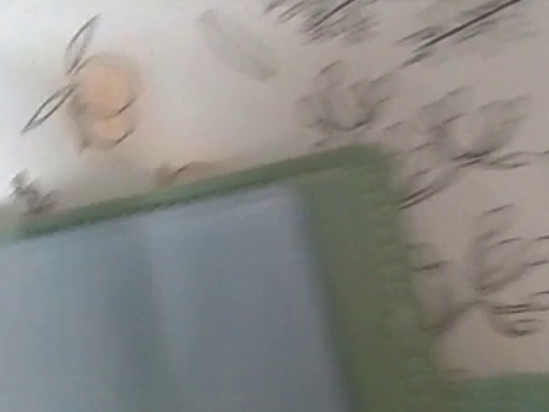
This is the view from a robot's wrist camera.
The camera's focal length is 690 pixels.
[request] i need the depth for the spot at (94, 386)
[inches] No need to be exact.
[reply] The depth is 4 inches.
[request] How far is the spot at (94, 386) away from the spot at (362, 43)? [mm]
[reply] Approximately 70 millimetres.
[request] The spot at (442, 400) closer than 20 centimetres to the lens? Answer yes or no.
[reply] yes
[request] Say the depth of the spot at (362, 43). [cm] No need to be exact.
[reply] 11 centimetres.
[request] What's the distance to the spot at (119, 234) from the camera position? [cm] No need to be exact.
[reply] Around 11 centimetres.
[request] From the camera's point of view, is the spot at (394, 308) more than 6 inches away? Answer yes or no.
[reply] no
